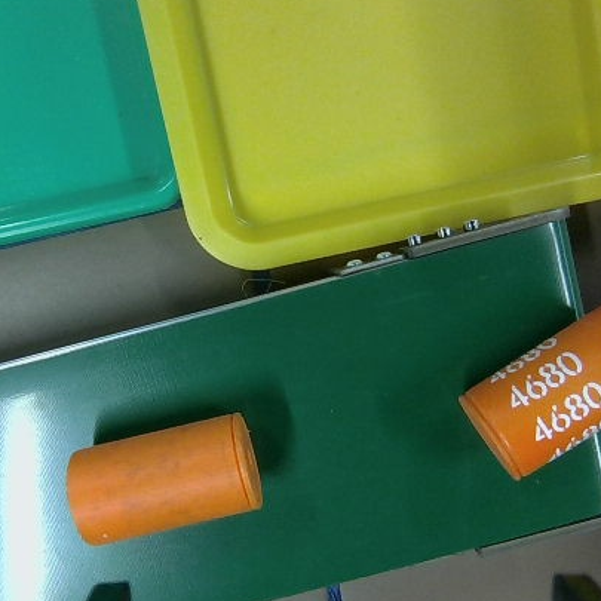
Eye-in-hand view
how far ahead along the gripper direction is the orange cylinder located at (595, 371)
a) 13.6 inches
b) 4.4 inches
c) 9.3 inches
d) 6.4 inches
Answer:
d) 6.4 inches
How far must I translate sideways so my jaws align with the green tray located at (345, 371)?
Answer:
Right: 0.6 inches
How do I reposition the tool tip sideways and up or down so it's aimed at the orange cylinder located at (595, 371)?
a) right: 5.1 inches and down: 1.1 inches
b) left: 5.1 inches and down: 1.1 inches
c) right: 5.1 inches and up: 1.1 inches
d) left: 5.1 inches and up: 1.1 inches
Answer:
c) right: 5.1 inches and up: 1.1 inches
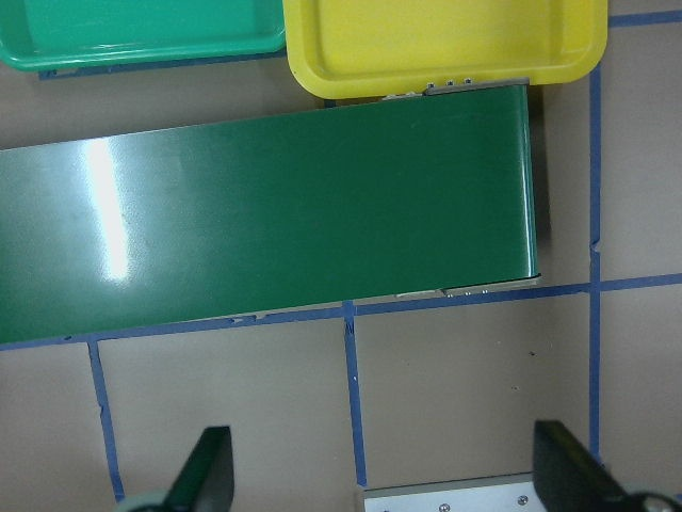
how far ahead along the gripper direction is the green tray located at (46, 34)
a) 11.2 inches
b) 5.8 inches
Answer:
a) 11.2 inches
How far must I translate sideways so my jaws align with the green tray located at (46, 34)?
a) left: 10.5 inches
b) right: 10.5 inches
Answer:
a) left: 10.5 inches
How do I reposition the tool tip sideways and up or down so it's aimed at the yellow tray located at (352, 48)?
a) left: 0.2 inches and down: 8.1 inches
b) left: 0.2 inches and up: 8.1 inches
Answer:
b) left: 0.2 inches and up: 8.1 inches
